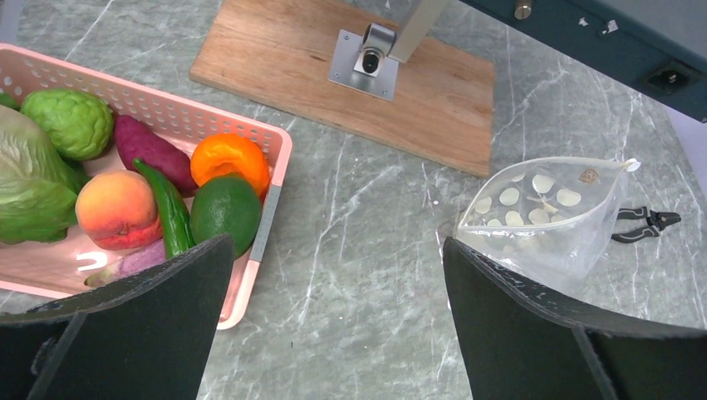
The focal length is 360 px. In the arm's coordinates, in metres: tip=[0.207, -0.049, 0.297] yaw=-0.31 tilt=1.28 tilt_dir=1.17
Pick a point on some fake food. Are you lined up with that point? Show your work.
Fake food: pixel (117, 208)
Spot straight below the gripper: (273, 307)
Gap right in the image ≈ -0.152 m
Gap up in the image ≈ 0.072 m
Image right, in the arm's axes = (cos(yaw), sin(yaw)) = (cos(-0.31), sin(-0.31)) = (0.952, -0.305)
Image up, in the arm's axes = (-sin(yaw), cos(yaw)) = (0.305, 0.952)
Move = gap right × image right + gap up × image up = -0.152 × (0.952, -0.305) + 0.072 × (0.305, 0.952) = (-0.123, 0.115) m
Target = tip + move = (0.207, -0.049) + (-0.123, 0.115) = (0.084, 0.066) m
Distance to move = √((-0.123)² + 0.115²) = 0.168 m
Lined up (within 0.02 m)? 0.168 ≥ 0.02, so no
